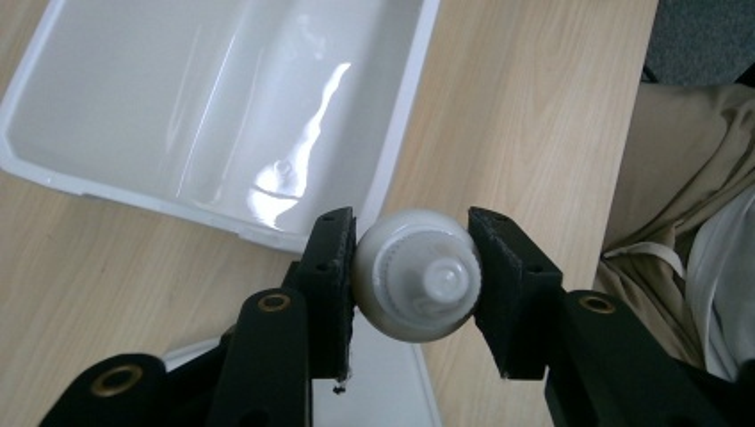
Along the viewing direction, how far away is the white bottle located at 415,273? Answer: 0.081 meters.
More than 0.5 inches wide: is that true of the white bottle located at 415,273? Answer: Yes.
